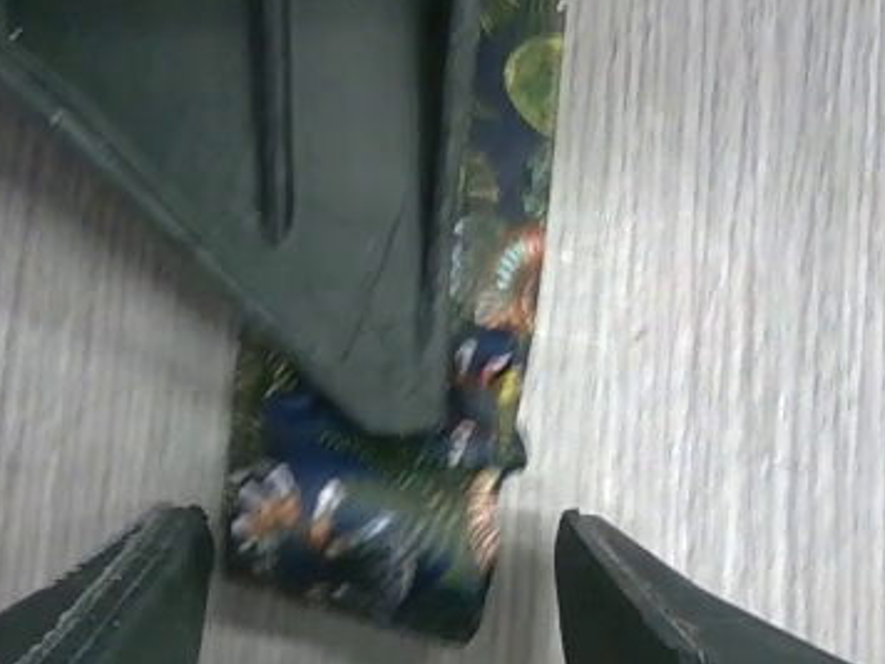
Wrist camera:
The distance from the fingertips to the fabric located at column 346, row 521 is 0.7 centimetres.
